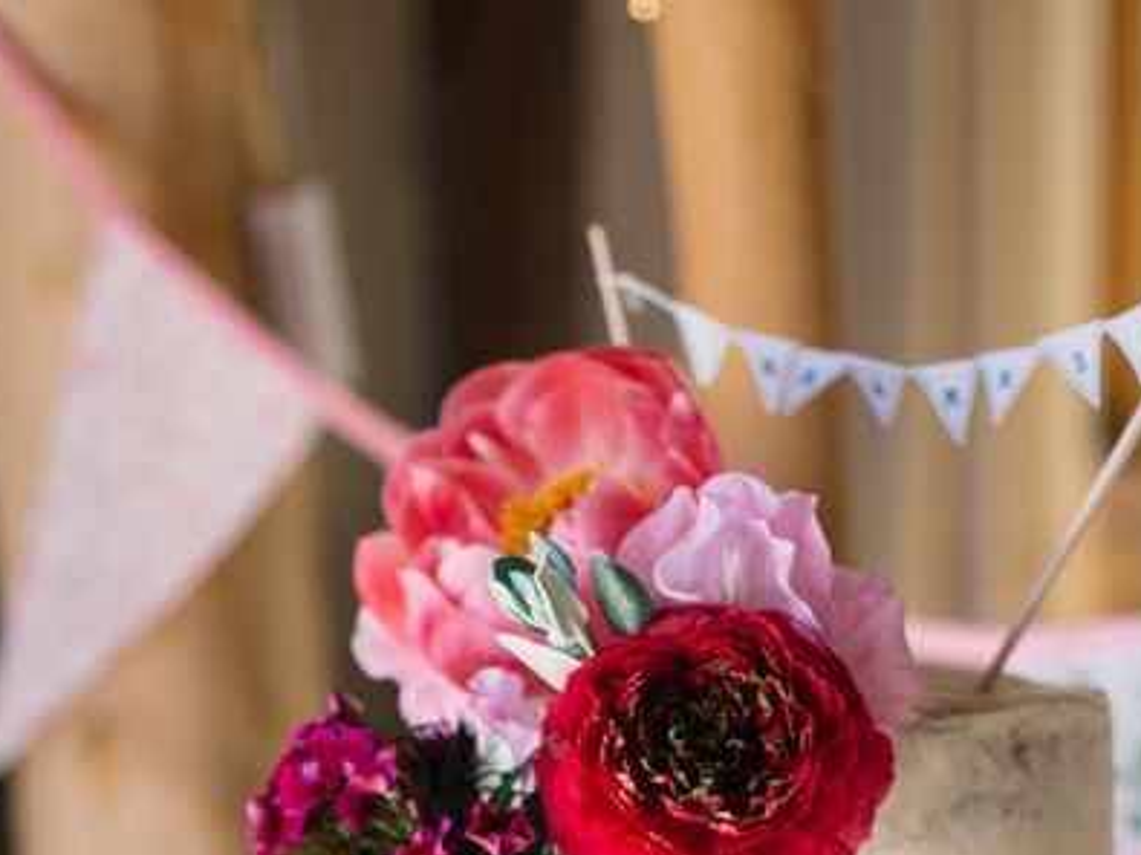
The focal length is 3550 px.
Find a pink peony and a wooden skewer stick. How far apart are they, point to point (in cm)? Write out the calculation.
Pink peony: pixel (506, 495), depth ≈ 90.2 cm
Wooden skewer stick: pixel (1116, 457), depth ≈ 87.9 cm
Gap across the image ≈ 15.3 cm
Depth gap = 90.2 − 87.9 = 2.3 cm
Straight-line distance = √(gap across the image² + depth gap²) = √(15.3² + 2.3²) = 15.5 cm
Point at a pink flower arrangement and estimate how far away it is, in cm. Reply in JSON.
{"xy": [582, 697], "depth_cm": 80.5}
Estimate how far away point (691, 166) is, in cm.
122.5
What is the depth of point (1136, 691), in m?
1.15
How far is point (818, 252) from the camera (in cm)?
122.6
